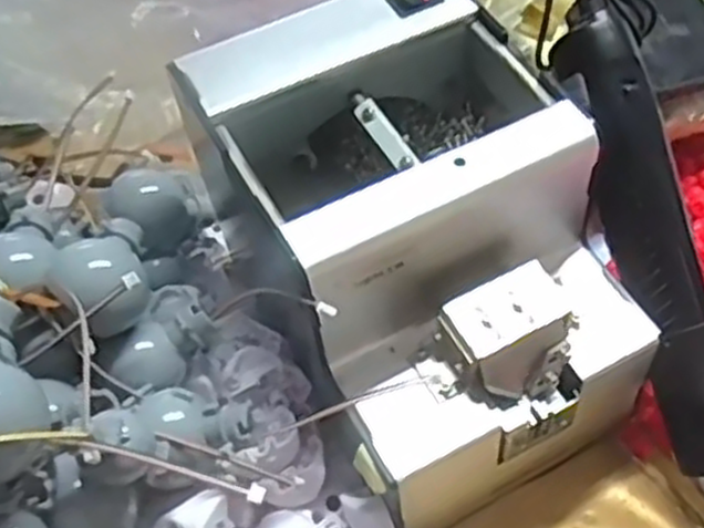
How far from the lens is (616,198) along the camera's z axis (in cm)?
37.1

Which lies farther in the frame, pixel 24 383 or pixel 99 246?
pixel 99 246

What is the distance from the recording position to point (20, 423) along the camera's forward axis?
10.43 inches

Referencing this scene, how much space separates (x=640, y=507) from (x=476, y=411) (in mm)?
106

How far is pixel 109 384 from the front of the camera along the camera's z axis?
0.33m

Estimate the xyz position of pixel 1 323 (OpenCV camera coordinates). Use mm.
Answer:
(-123, 21, 322)

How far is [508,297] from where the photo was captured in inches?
13.11

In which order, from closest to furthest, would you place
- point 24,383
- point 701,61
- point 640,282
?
point 24,383
point 640,282
point 701,61

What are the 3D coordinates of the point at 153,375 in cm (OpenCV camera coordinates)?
(-7.6, 4.4, 34.7)

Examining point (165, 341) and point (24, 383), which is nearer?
point (24, 383)

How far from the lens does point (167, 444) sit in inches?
12.38

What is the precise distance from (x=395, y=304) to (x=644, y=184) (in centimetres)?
11.8

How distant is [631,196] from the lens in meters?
0.37

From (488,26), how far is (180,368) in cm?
19.1

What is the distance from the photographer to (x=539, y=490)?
38.9 centimetres

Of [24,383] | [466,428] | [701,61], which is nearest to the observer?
[24,383]

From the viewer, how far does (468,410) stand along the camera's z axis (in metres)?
0.33

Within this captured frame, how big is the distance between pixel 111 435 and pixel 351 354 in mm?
101

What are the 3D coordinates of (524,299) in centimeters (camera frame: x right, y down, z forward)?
(6.6, 1.4, 33.2)

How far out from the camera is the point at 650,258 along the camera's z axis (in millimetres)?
366

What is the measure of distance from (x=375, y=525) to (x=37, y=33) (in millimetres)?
355

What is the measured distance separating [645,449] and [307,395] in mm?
158

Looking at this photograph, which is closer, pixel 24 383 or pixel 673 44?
pixel 24 383
